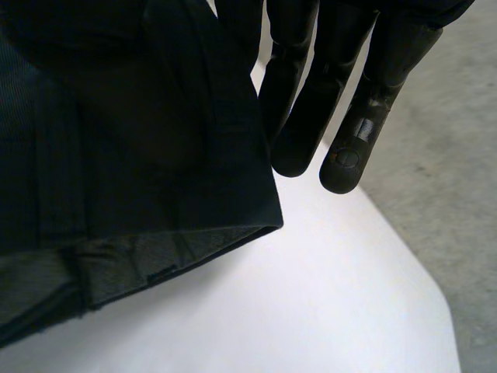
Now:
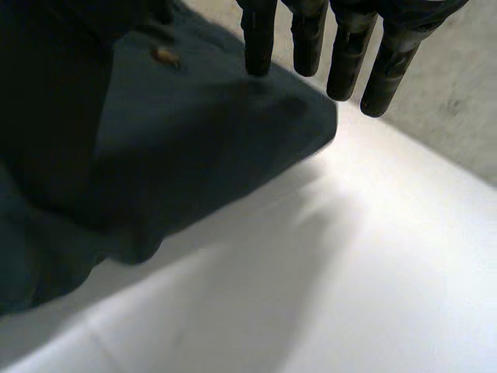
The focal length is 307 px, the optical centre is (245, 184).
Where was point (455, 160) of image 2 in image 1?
[325, 140]
